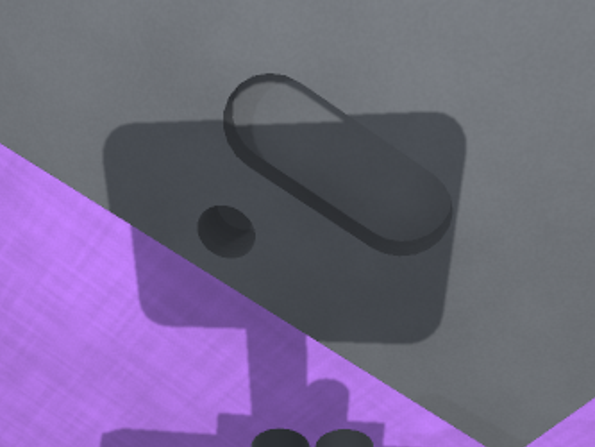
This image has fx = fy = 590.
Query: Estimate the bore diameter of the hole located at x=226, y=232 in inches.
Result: 0.6 in
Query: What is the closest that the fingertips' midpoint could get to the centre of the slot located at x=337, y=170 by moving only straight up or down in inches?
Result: 2.1 in
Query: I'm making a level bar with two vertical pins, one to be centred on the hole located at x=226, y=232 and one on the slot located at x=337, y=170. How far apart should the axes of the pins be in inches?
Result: 1.3 in
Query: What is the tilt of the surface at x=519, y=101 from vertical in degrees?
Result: 90 deg
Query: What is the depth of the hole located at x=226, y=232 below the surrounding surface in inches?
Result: 0.6 in
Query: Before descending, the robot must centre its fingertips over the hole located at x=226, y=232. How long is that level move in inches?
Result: 1.7 in
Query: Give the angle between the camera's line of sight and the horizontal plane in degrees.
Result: 60 deg
